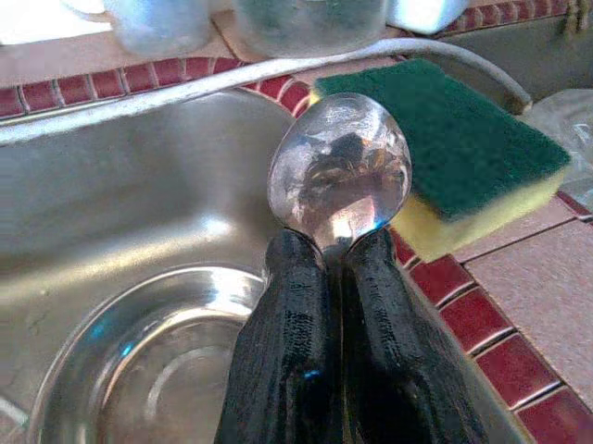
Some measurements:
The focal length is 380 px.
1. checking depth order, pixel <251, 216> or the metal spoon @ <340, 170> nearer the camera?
the metal spoon @ <340, 170>
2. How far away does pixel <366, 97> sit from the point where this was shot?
11.0 cm
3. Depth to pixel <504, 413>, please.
12.6 cm
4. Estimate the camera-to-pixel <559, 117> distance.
30.6 cm
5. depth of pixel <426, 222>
13.8 cm
